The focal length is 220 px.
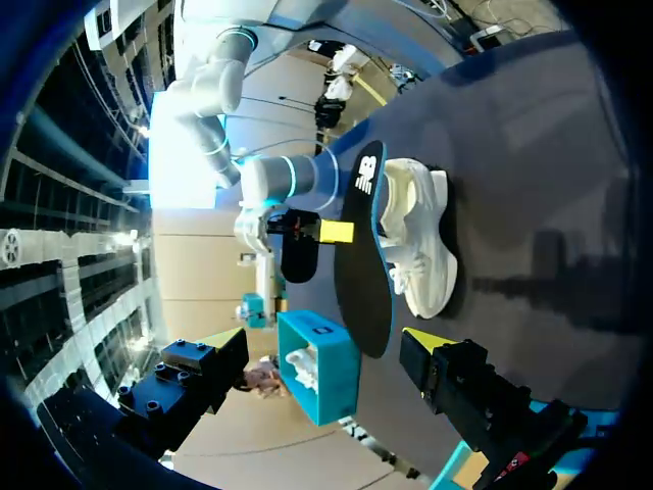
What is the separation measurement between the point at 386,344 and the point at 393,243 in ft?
0.625

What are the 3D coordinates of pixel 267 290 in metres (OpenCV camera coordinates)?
(-0.547, 0.387, 1.995)

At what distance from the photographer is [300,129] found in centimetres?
227.9

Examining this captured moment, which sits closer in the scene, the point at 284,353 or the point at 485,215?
the point at 485,215

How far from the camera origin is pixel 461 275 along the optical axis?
326 millimetres

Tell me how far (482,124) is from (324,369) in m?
0.660

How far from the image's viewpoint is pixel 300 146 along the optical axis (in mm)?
2333

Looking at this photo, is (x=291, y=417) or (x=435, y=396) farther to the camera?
(x=291, y=417)

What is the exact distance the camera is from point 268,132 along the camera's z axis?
2.117 m

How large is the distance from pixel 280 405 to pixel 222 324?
46.58 inches

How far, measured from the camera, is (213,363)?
66 mm

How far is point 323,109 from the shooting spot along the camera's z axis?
2100mm

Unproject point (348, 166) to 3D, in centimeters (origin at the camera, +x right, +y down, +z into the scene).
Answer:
(7.5, -26.5, 65.1)

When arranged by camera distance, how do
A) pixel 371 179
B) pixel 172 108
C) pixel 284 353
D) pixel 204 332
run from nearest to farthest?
pixel 371 179, pixel 172 108, pixel 284 353, pixel 204 332

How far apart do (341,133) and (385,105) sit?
1.865m

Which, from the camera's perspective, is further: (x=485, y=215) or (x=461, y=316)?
(x=461, y=316)

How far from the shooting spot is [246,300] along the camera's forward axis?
6.476ft

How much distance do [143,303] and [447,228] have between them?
5633 millimetres

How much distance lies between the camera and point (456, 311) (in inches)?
12.94

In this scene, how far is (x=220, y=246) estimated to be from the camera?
214.7 centimetres

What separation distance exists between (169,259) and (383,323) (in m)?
2.425

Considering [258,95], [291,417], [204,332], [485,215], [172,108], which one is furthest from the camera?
[204,332]

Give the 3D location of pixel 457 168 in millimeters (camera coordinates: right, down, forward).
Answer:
(247, -151, 326)
